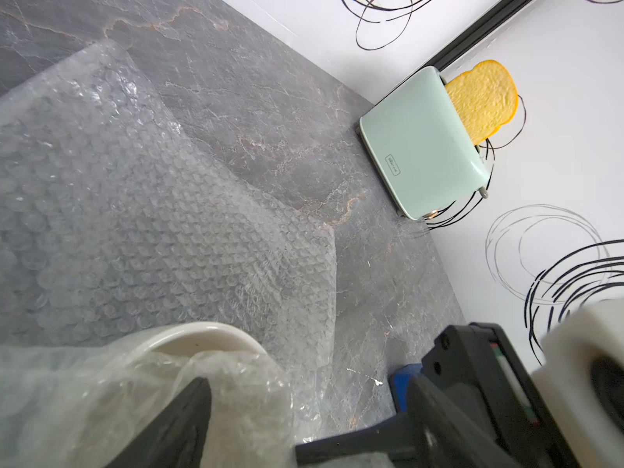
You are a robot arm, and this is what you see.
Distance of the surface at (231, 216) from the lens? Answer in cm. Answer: 24.3 cm.
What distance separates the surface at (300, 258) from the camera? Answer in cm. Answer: 29.2 cm.
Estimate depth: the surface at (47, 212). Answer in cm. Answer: 14.9 cm.
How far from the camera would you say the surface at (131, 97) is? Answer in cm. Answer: 21.1 cm.
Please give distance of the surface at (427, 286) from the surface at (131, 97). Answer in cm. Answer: 54.8 cm.
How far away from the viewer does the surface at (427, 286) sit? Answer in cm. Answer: 54.3 cm.
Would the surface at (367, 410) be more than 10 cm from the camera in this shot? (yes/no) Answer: Yes.
